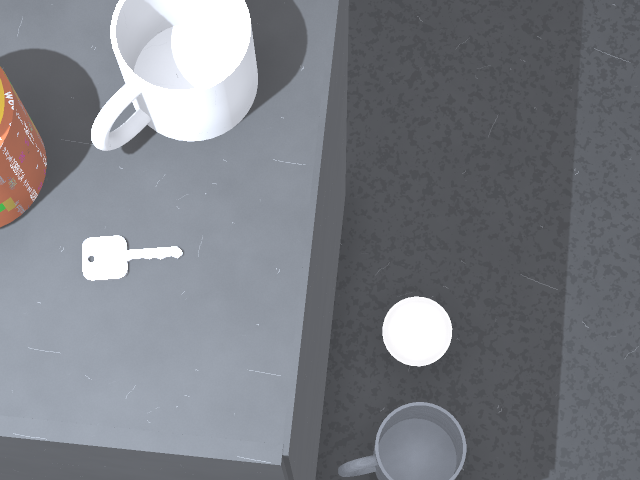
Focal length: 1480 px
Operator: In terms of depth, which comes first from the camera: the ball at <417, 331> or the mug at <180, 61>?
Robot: The mug.
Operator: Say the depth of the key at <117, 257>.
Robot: Around 858mm.
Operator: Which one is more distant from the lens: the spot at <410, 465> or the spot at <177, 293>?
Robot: The spot at <410, 465>.
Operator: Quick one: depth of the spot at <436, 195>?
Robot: Around 1522mm.
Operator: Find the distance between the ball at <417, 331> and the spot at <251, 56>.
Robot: Around 624mm.
